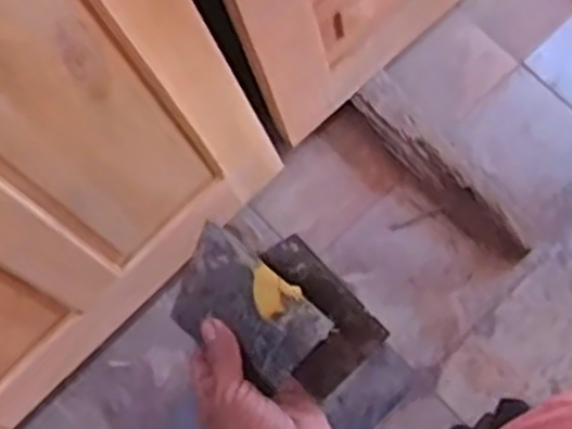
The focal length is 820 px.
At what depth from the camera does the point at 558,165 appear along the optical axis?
5.388ft

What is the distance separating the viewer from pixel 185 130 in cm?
136.9

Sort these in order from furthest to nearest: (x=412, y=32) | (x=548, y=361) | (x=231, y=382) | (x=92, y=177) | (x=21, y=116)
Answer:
(x=412, y=32) > (x=548, y=361) > (x=92, y=177) > (x=21, y=116) > (x=231, y=382)

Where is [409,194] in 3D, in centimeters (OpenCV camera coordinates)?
(25.0, -3.9, 165.2)

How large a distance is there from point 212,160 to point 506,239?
597 millimetres

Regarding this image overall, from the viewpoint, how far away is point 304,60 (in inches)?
57.51

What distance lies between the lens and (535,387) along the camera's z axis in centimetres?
153.7

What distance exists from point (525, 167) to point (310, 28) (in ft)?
1.81

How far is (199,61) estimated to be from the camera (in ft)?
4.17

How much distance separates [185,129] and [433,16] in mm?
655

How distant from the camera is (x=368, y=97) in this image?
1656 mm

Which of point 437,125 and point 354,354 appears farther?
point 437,125

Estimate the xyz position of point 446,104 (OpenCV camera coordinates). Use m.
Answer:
(0.342, -0.233, 1.742)

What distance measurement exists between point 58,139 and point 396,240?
73.0cm

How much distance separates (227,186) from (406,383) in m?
0.51

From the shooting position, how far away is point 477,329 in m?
1.56

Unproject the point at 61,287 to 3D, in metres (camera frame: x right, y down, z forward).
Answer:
(-0.374, 0.121, 1.397)

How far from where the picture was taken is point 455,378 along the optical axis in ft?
5.11

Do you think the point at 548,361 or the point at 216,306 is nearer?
the point at 216,306

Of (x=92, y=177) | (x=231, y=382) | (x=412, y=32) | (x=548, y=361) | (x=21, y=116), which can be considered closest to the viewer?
(x=231, y=382)

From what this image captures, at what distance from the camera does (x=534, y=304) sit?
5.239ft

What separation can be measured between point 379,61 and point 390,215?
12.25 inches

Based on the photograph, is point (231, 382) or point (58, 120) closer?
point (231, 382)
